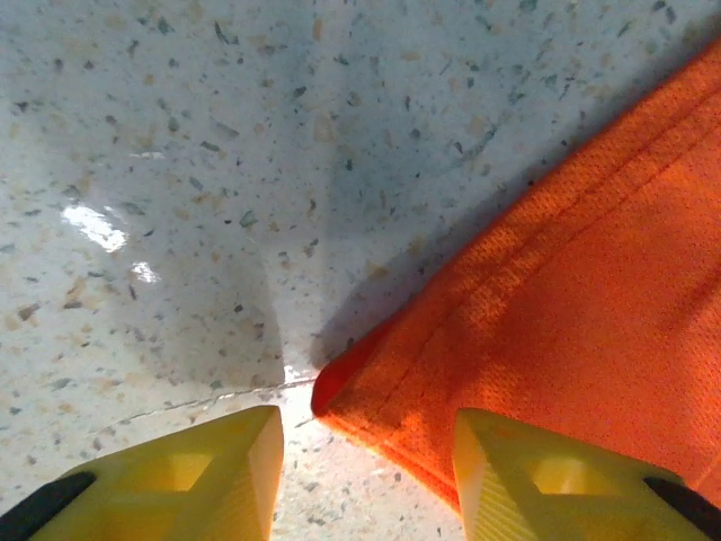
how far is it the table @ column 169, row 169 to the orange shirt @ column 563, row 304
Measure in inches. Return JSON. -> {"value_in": 3.4}
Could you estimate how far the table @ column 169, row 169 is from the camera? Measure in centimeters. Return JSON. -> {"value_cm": 8.0}
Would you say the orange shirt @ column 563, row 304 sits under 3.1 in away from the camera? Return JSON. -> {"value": false}
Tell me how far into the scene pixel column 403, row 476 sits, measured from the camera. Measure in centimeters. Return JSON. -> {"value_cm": 11.7}
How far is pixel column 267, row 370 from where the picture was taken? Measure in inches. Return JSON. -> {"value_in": 3.9}
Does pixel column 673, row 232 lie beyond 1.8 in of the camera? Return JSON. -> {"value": true}
